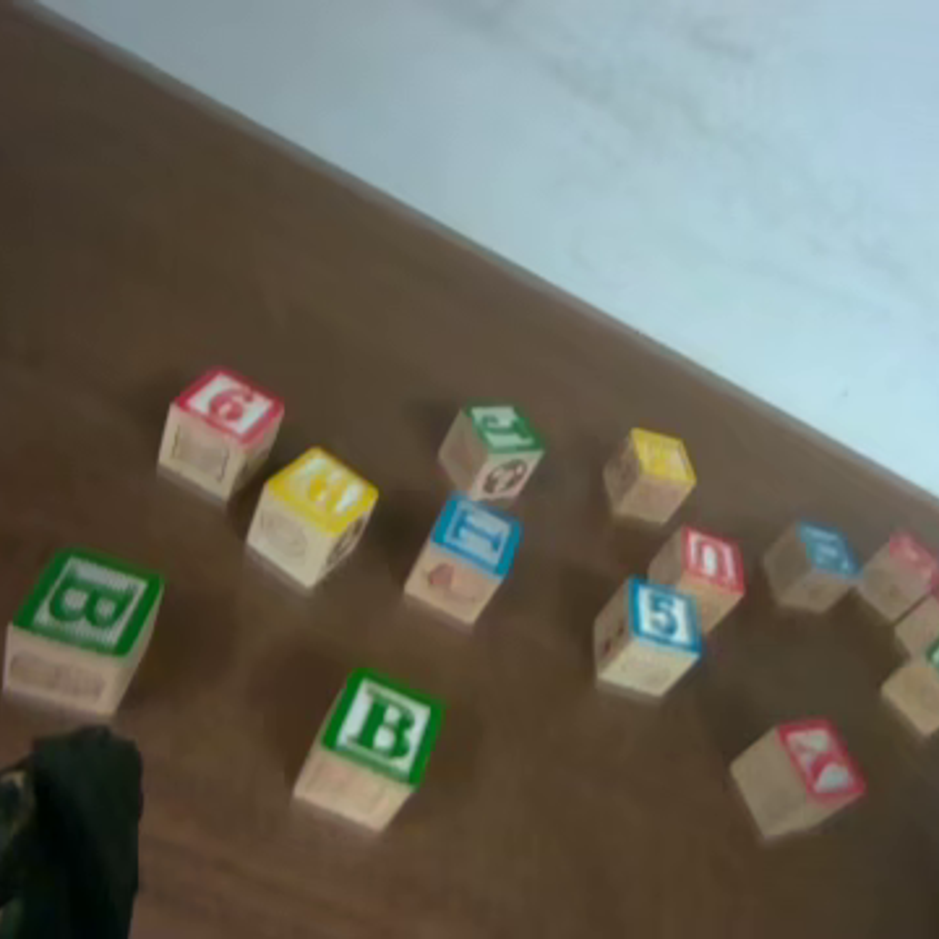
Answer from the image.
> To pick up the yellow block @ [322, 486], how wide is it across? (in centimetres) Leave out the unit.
3.0
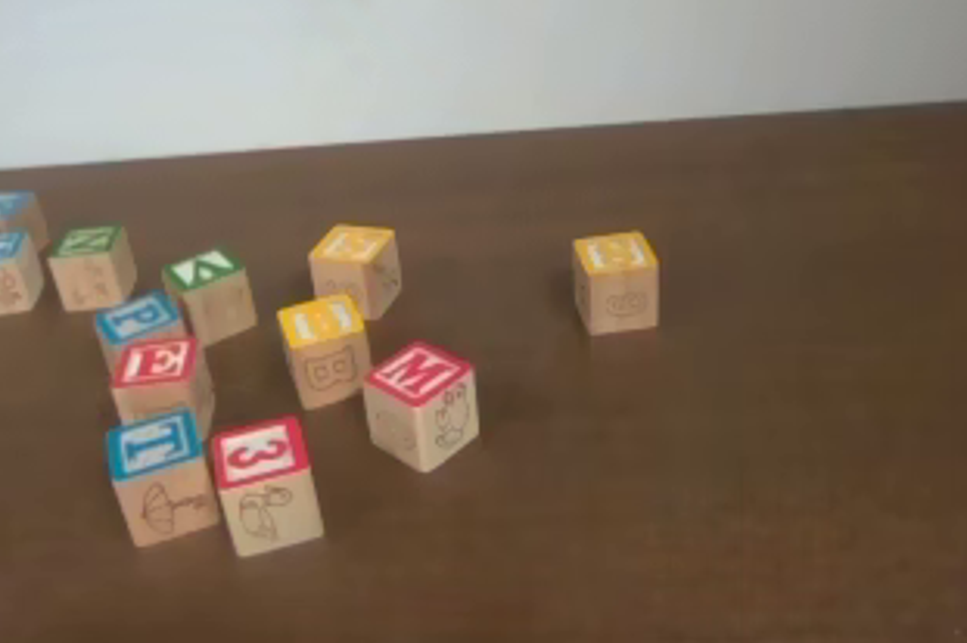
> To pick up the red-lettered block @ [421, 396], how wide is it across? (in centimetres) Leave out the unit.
3.9
